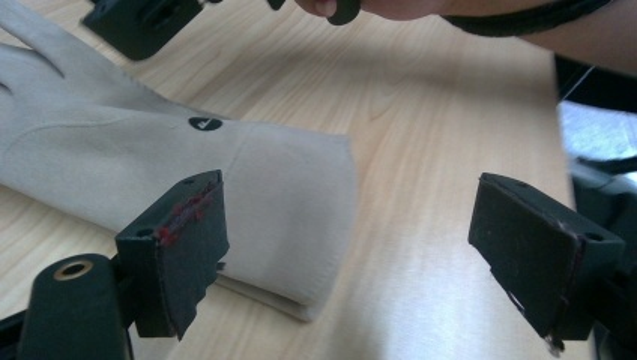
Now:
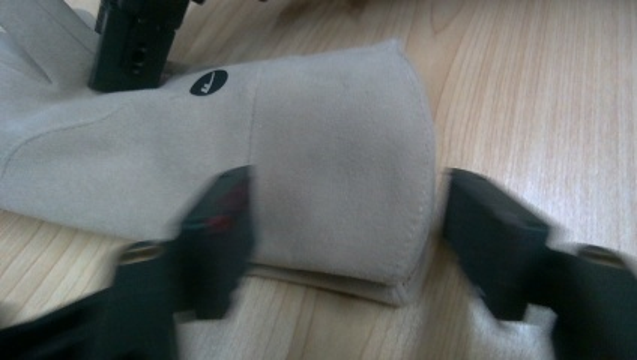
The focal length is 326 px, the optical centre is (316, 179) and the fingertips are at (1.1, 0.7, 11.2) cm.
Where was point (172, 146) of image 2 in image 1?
[163, 164]
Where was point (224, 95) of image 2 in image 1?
[217, 137]
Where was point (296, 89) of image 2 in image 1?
[272, 151]
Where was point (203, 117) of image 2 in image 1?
[194, 149]
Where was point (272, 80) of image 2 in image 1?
[257, 139]
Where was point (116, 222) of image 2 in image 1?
[98, 212]
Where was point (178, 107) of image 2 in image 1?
[174, 134]
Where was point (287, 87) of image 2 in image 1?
[266, 148]
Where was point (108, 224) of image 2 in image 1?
[91, 212]
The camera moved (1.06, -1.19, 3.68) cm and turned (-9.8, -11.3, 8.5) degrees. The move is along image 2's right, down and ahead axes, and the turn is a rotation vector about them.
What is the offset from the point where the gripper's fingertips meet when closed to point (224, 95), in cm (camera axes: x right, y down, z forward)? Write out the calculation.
In image 1: (217, 137)
Lens distortion: small
With the camera's turn undone = (217, 137) rotated by (9.8, 11.3, -8.5) degrees = (273, 92)
Disparity in x = 273 - 224 = 49 px
Pixels from centre = 273 - 316 = -43 px
Depth = (focal length * move right - pixels from centre * move ahead) / disparity = (326 * 1.06 - (-43) * 3.68) / 49 = (345.56 - (-158.24)) / 49 = 503.8 / 49 = 10.3 cm
Right of the camera = (x - centre x) * depth / focal length = (224 - 316) * 10.3 / 326 = -2.9 cm
Down from the camera = (y - centre y) * depth / focal length = (95 - 179) * 10.3 / 326 = -2.7 cm
From the fingertips = (right, down, depth) - fingertips = (-2.9, -2.7, 10.3) - (1.1, 0.7, 11.2) = (-4.0, -3.4, -0.9) cm
Between the fingers? no
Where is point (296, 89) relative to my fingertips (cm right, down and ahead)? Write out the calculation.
In image 1: (272, 151)
Lens distortion: small
With the camera's turn undone = (272, 151) rotated by (9.8, 11.3, -8.5) degrees = (328, 96)
Disparity in x = 328 - 296 = 32 px
Pixels from centre = 328 - 316 = 12 px
Depth = (focal length * move right - pixels from centre * move ahead) / disparity = (326 * 1.06 - 12 * 3.68) / 32 = (345.56 - 44.16) / 32 = 301.4 / 32 = 9.4 cm
Right of the camera = (x - centre x) * depth / focal length = (296 - 316) * 9.4 / 326 = -0.6 cm
Down from the camera = (y - centre y) * depth / focal length = (89 - 179) * 9.4 / 326 = -2.6 cm
From the fingertips = (right, down, depth) - fingertips = (-0.6, -2.6, 9.4) - (1.1, 0.7, 11.2) = (-1.7, -3.3, -1.8) cm
Between the fingers? no
